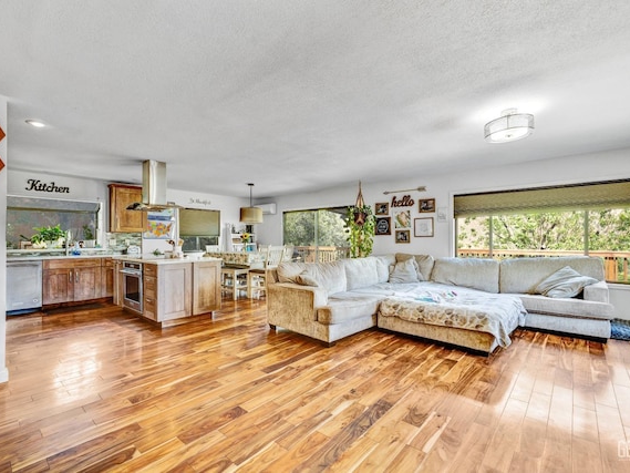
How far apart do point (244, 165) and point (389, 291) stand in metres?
2.99

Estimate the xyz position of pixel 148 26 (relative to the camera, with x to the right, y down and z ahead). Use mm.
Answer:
(-933, -1179, 1678)

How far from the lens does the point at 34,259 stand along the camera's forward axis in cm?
477

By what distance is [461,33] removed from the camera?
180 cm

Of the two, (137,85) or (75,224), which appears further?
(75,224)

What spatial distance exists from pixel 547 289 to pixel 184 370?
14.8ft

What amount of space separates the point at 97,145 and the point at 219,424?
3.70 meters

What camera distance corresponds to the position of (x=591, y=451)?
5.71 feet

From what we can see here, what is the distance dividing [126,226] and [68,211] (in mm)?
1003

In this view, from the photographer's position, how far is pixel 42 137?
3.49m

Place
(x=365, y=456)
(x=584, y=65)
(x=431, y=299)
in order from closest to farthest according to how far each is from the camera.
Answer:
(x=365, y=456)
(x=584, y=65)
(x=431, y=299)

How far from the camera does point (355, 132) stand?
3454mm

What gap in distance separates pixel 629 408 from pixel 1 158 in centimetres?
520

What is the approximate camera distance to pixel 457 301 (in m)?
3.75

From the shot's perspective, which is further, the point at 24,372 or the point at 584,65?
the point at 24,372

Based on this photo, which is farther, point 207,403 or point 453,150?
point 453,150

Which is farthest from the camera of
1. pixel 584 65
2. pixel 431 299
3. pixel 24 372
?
pixel 431 299

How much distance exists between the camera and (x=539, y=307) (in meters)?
3.93

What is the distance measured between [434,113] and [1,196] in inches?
154

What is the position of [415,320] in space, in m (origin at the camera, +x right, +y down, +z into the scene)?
(1.16, 0.98, 3.56)

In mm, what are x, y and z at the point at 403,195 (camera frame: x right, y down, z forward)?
(1757, -818, 6124)

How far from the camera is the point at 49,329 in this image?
3.89m

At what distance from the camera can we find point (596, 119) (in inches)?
122
